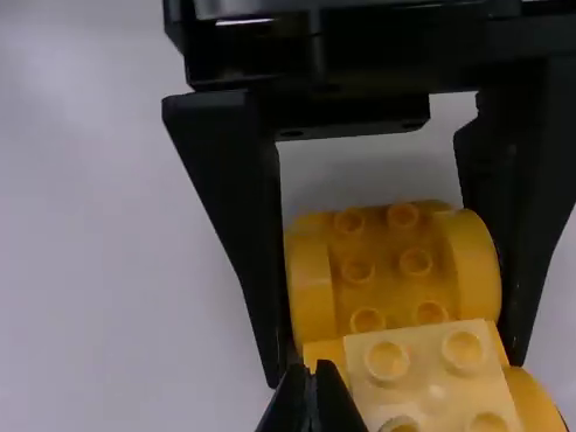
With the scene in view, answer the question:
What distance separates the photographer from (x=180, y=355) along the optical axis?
0.144 m

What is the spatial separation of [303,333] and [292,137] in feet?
0.217

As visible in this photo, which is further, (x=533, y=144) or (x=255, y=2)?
(x=533, y=144)

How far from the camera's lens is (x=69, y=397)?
139 mm

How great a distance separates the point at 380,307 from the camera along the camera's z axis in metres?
0.120

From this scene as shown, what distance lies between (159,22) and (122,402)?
0.736 ft

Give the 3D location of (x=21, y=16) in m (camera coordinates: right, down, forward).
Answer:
(-0.168, -0.126, 0.296)

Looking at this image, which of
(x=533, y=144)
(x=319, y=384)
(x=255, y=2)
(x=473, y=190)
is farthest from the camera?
(x=473, y=190)

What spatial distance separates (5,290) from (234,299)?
8.3 centimetres

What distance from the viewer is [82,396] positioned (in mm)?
139

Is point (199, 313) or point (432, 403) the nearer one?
point (432, 403)

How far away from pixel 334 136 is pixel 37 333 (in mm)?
118

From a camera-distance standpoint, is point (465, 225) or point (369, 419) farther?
point (465, 225)

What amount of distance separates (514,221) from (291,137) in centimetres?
7.4

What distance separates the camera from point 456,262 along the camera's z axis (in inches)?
4.60

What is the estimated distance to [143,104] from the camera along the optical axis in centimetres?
22.8

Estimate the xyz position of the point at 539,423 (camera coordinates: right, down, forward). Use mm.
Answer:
(53, 44, 93)

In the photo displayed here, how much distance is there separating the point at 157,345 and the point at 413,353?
85mm

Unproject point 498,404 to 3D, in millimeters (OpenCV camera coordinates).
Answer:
(43, 39, 92)

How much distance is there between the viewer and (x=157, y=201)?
18.6cm

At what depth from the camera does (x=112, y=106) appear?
22.9cm

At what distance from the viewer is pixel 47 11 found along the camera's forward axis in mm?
299

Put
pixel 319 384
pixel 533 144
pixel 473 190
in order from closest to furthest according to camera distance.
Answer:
pixel 319 384
pixel 533 144
pixel 473 190
